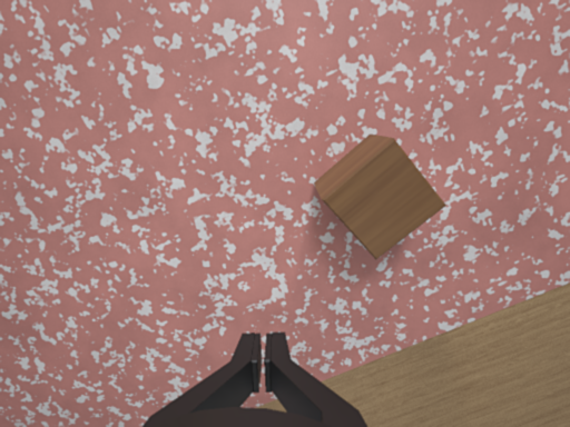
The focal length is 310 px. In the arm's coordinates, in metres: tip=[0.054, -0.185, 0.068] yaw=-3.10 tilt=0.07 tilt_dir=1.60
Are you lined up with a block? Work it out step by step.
Block: pixel (379, 194)
Where the gripper would land: (274, 222)
Gap right in the picture ≈ 0.070 m
Gap up in the picture ≈ 0.037 m
Picture right, in the arm's axes = (cos(yaw), sin(yaw)) = (cos(-3.10), sin(-3.10)) = (-0.999, -0.042)
Picture up, in the arm's axes = (-sin(yaw), cos(yaw)) = (0.042, -0.999)
Move = gap right · picture right + gap up · picture up = 0.070 · (-0.999, -0.042) + 0.037 · (0.042, -0.999) = (-0.068, -0.040) m
Target = tip + move = (0.054, -0.185) + (-0.068, -0.040) = (-0.014, -0.225) m
Length of the move = √((-0.068)² + (-0.040)²) = 0.079 m
Lined up (within 0.02 m)? 0.079 ≥ 0.02, so no
